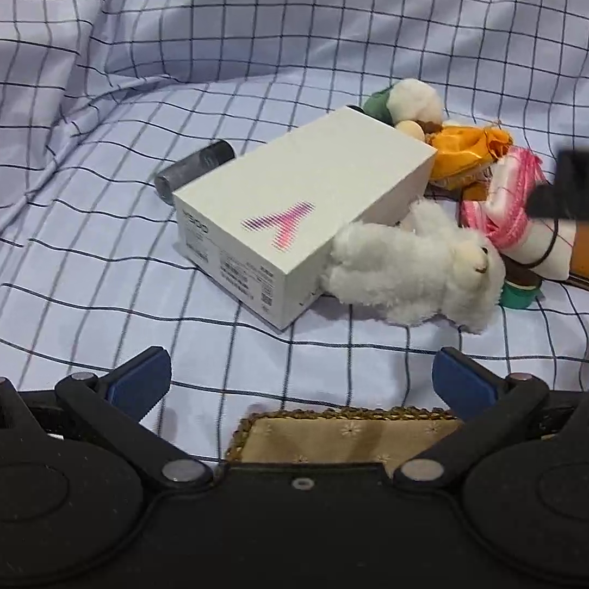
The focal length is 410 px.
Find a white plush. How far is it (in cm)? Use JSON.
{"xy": [420, 268], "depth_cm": 21.8}
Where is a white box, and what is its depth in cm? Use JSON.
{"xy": [260, 222], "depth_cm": 21.9}
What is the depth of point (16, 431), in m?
0.058
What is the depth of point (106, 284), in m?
0.248
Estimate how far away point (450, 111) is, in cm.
43.8
